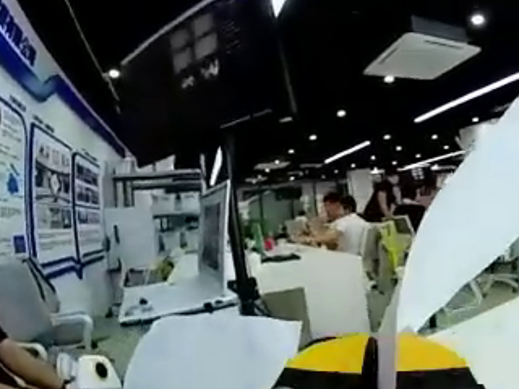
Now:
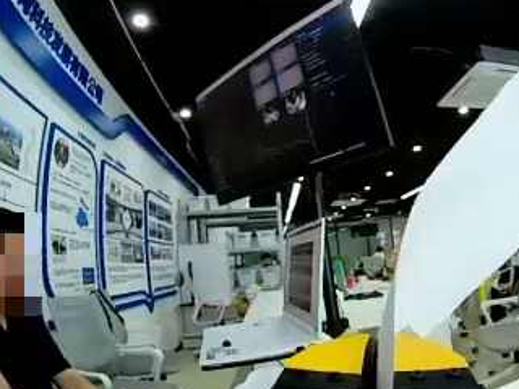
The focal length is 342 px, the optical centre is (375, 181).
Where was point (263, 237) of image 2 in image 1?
[187, 199]
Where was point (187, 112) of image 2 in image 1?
[115, 72]
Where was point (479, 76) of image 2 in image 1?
[406, 47]
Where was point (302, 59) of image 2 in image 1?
[218, 27]
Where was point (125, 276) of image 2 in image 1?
[54, 242]
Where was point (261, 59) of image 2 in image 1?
[181, 26]
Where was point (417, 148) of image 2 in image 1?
[341, 113]
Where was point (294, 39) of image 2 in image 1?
[213, 7]
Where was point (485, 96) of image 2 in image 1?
[412, 66]
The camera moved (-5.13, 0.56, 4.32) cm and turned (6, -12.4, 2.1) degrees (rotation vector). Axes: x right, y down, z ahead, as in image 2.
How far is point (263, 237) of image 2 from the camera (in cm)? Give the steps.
Match in image 1: (187, 199)
Lens distortion: too large to triangulate
Estimated depth ≈ 479.7 cm
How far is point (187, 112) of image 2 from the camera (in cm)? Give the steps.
Match in image 1: (115, 72)
Lens distortion: too large to triangulate
Estimated depth ≈ 317.4 cm
